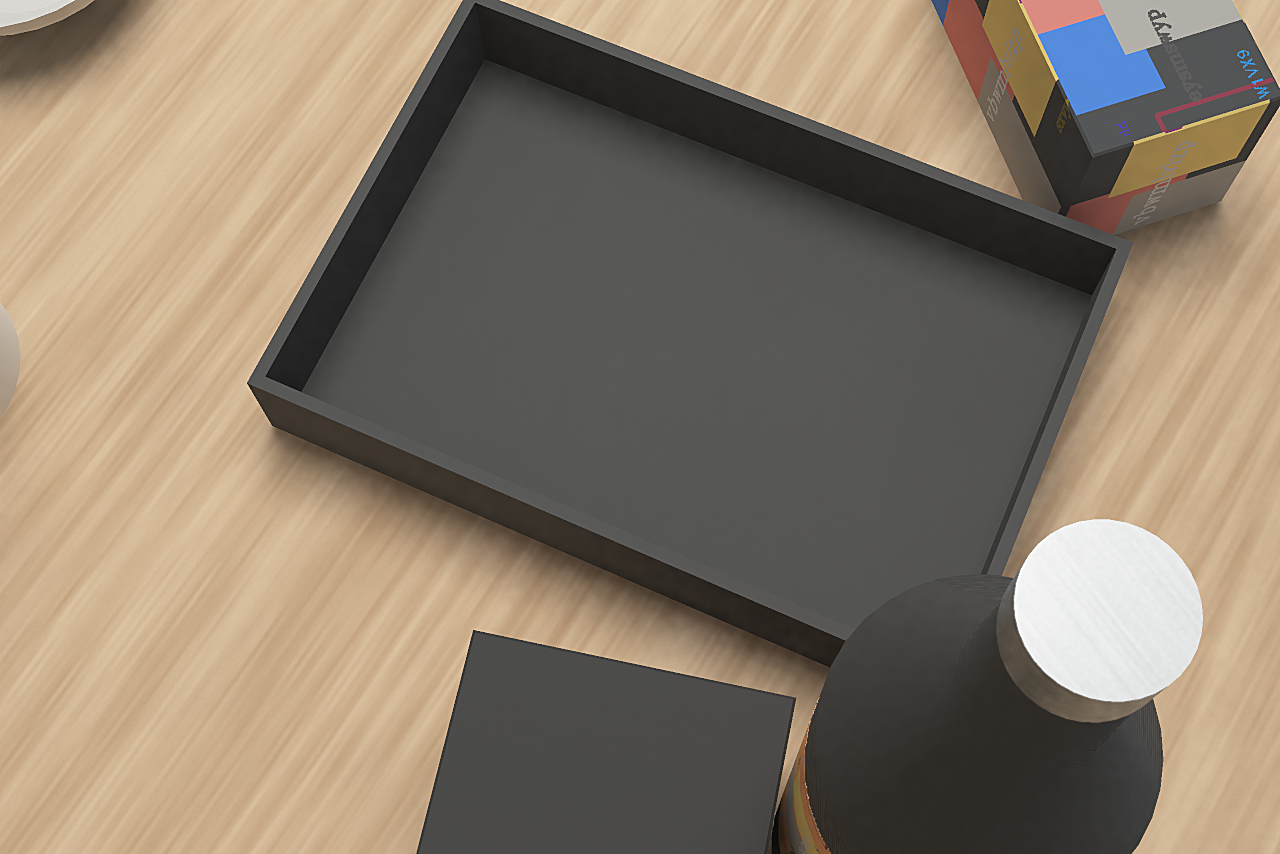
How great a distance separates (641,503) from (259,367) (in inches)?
5.28

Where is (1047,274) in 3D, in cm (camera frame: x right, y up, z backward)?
(14.3, 5.4, -63.3)

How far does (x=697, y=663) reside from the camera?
59.3 cm

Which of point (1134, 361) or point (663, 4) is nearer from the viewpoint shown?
point (1134, 361)

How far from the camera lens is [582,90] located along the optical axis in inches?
25.96

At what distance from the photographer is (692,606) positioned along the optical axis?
598mm

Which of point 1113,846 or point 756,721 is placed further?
point 756,721

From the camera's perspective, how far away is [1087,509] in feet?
1.998

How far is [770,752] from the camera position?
1.599 feet

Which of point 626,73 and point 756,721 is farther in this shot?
point 626,73

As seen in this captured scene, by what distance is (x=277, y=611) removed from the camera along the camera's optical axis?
0.601m

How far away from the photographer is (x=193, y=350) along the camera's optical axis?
634 millimetres

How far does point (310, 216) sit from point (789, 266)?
173 millimetres

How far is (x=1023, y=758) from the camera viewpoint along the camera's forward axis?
1.093 ft

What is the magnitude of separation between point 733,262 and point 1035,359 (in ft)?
0.363

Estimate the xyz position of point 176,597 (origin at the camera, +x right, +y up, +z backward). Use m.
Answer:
(-0.155, -0.057, -0.603)

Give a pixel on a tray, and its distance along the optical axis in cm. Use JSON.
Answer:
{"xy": [689, 332], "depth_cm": 63.1}

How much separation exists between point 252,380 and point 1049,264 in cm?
27.4
